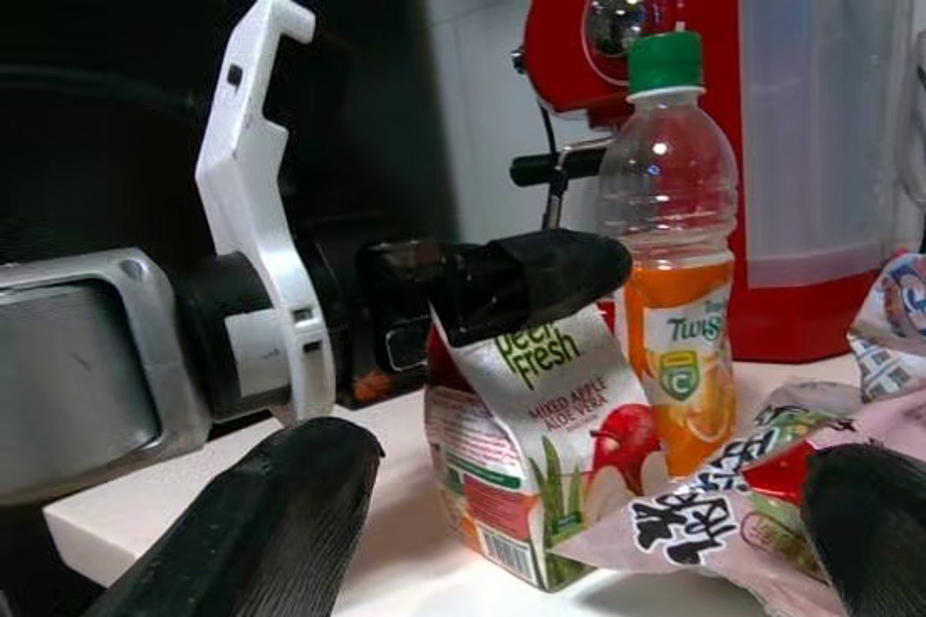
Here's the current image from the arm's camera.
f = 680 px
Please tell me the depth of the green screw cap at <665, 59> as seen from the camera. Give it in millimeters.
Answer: ~258 mm.
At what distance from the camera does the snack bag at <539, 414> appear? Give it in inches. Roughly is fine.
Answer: ~9 in.
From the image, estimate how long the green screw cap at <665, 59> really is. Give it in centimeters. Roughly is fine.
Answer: ~3 cm.
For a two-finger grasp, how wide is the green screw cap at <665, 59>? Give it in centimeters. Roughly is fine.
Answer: ~2 cm.
